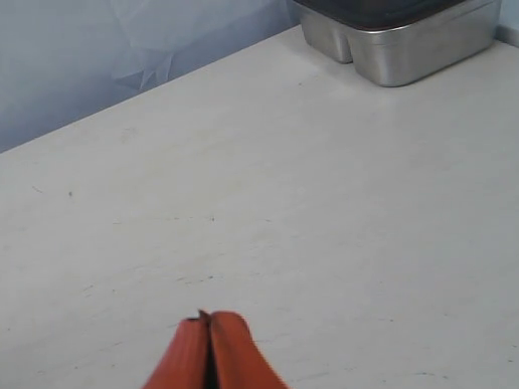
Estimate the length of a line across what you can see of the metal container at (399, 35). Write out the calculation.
Physical span ≈ 20.0 cm
Opposite edges: (308, 43), (491, 43)
Span in pixels = 491 - 308 = 183 px
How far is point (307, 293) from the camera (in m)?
0.324
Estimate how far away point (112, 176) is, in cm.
52.4
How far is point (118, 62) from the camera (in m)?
0.695
